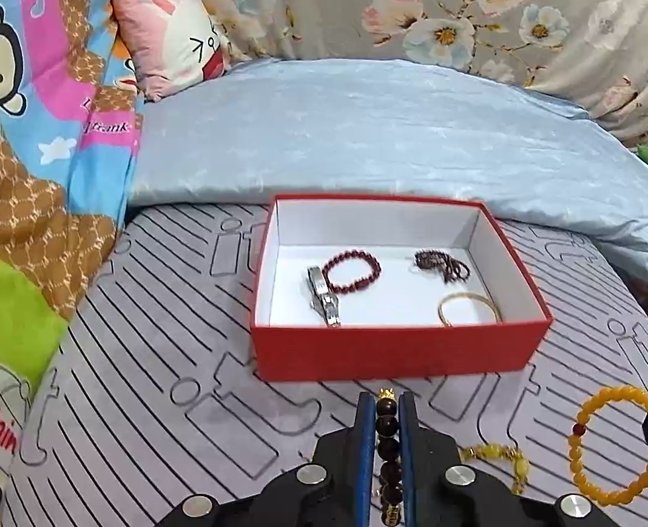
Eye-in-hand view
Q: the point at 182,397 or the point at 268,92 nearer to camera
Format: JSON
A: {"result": "point at 182,397"}
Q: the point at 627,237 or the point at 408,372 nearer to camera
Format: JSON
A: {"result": "point at 408,372"}
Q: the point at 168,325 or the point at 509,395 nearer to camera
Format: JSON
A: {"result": "point at 509,395"}
